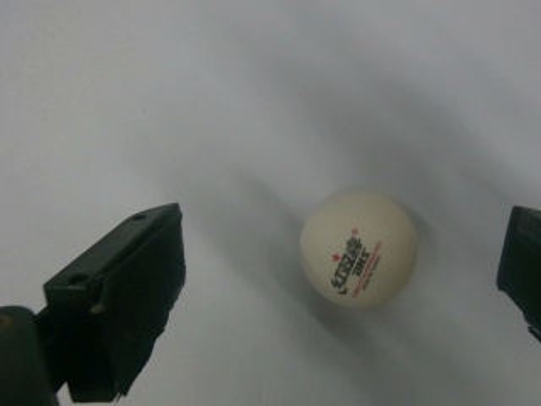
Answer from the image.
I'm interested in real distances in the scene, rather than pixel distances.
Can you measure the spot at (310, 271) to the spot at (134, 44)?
Around 12.2 centimeters.

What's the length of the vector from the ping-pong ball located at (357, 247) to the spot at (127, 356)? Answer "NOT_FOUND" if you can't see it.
~6.5 centimeters

